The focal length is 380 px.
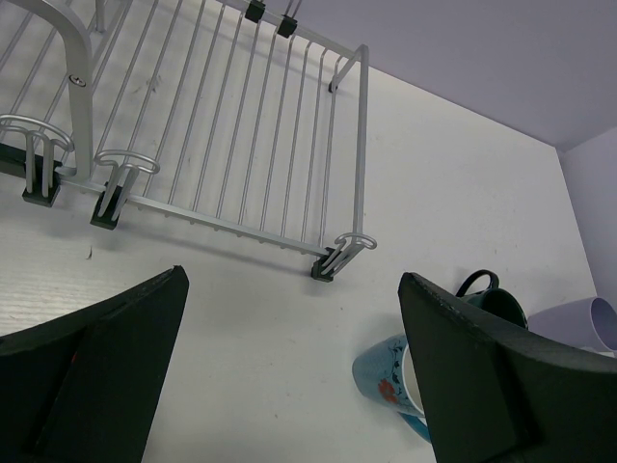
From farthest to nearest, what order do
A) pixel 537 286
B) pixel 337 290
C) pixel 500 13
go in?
pixel 537 286, pixel 500 13, pixel 337 290

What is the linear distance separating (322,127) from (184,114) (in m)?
0.193

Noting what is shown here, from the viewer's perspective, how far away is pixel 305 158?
511 millimetres

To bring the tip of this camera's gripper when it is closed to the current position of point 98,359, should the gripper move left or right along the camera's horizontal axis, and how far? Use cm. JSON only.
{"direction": "left", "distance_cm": 4.4}

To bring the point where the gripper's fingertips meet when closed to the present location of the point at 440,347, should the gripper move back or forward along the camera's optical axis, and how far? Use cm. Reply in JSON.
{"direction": "back", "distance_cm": 4.4}

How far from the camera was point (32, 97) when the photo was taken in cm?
37.4

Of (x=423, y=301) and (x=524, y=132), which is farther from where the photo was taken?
(x=524, y=132)

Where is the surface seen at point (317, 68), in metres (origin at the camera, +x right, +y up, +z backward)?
(0.016, 0.253, -0.578)

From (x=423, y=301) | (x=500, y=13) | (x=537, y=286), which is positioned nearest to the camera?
(x=423, y=301)

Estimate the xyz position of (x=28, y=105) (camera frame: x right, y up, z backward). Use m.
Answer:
(-0.276, 0.127, -0.370)

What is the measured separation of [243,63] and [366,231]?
28.5cm

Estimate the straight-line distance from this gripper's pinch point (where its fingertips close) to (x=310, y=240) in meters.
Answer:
0.324

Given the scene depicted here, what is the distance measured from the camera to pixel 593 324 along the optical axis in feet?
1.673

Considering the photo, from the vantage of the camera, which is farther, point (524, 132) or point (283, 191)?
point (524, 132)

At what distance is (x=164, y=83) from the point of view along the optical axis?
448 mm

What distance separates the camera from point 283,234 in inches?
17.88

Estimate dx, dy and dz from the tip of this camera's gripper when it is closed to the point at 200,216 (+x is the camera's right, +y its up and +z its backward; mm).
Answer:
(-91, 33, -192)

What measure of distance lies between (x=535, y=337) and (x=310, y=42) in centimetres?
58.6

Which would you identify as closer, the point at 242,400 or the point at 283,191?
the point at 242,400

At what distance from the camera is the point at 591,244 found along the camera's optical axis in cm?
80.8

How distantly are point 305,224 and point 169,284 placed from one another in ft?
1.135

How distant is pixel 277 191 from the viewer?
47.3cm

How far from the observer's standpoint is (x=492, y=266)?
61.8 cm

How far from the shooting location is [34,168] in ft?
0.886

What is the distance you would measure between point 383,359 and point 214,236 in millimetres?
221

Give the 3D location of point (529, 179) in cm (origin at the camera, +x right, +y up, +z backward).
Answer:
(45.2, 11.0, -76.0)

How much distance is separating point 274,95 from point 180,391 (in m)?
0.387
